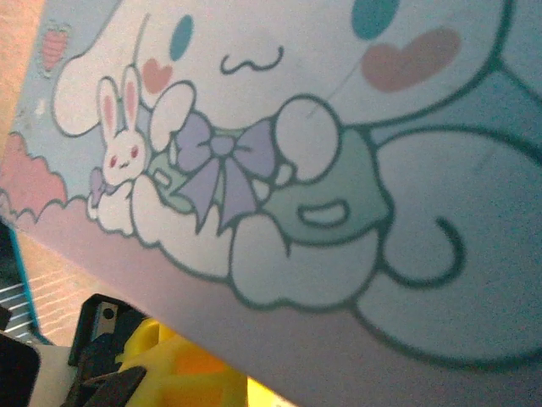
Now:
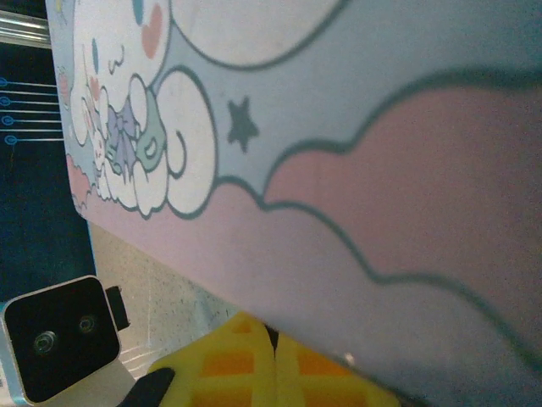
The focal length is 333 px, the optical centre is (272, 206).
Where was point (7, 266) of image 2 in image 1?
out of view
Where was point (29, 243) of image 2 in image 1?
out of view
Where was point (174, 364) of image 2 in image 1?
on the gripper
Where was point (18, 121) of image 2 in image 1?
out of view
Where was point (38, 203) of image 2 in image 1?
out of view
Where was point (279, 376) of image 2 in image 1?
on the gripper
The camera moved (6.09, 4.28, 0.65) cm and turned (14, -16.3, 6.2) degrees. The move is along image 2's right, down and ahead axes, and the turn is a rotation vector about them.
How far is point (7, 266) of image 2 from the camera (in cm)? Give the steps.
Match in image 1: out of view, so can't triangulate
Depth ≈ 56.4 cm
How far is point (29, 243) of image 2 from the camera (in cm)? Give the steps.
Match in image 1: out of view, so can't triangulate
Depth ≈ 58.7 cm
